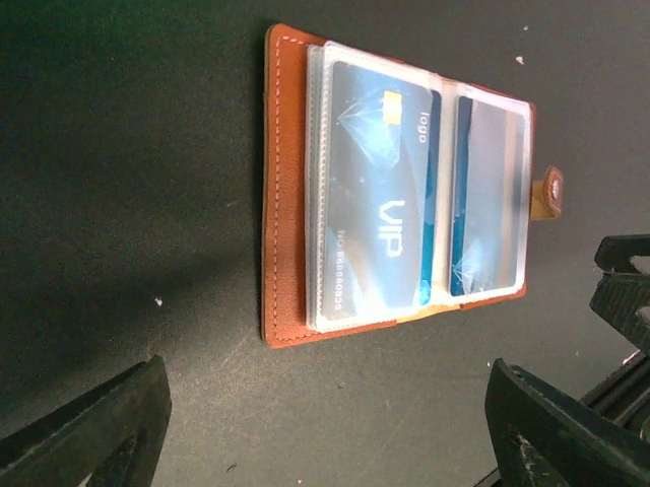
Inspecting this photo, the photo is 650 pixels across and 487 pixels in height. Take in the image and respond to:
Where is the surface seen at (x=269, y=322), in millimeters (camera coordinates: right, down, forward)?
(-19, 25, 132)

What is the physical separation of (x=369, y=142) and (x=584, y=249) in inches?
8.25

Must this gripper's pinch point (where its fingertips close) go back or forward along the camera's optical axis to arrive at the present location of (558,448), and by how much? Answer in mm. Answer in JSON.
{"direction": "back", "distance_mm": 29}

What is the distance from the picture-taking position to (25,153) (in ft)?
0.311

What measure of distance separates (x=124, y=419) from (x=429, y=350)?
5.49 inches

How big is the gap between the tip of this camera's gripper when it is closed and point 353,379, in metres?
0.068

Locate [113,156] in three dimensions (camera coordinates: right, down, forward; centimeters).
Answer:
(-5.7, -2.4, 10.5)

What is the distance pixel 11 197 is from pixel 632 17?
15.03 inches

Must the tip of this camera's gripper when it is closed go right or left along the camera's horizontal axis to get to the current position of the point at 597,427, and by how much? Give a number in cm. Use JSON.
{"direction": "right", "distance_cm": 4.2}

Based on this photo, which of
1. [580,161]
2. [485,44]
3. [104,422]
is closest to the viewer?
[104,422]

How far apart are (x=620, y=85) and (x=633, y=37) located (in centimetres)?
4.1

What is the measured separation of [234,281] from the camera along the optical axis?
12.8cm

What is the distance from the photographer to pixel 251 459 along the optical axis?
136mm

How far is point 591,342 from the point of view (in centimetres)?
28.6

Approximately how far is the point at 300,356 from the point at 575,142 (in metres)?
0.225

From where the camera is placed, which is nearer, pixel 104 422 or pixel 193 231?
pixel 104 422

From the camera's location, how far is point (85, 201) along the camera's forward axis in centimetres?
10.3

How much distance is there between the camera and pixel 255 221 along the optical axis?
130mm

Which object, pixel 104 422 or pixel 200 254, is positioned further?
pixel 200 254

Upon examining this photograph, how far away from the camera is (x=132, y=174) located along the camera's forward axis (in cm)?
10.8

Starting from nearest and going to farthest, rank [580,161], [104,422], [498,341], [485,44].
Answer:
[104,422] < [485,44] < [498,341] < [580,161]

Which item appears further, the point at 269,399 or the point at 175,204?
the point at 269,399

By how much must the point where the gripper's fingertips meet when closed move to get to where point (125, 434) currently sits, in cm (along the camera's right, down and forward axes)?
(-3.9, 0.3, -2.0)

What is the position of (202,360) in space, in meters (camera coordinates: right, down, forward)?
(-0.038, 0.035, 0.124)

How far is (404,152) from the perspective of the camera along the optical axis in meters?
0.148

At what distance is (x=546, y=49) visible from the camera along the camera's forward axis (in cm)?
22.3

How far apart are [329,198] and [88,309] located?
0.076m
